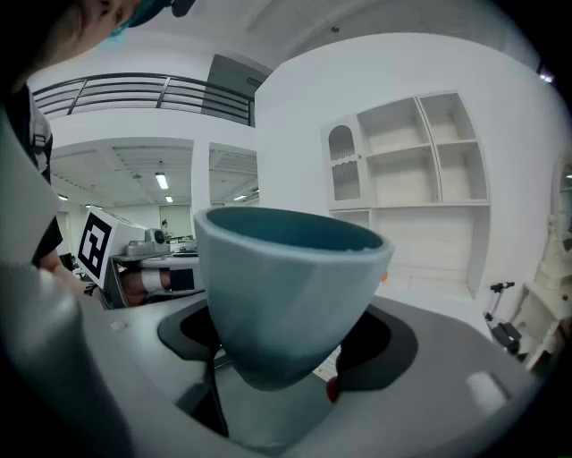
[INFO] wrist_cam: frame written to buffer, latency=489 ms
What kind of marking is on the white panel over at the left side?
A black-and-white square marker pattern
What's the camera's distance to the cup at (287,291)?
4.2cm
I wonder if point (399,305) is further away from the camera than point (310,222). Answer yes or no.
No
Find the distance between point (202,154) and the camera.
144.4cm
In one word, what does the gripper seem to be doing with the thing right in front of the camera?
Holding
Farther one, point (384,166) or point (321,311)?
Point (384,166)
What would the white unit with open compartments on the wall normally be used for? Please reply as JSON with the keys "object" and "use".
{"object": "white shelving unit", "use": "storing or displaying items"}
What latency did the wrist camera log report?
The log reported a latency of 489 ms.
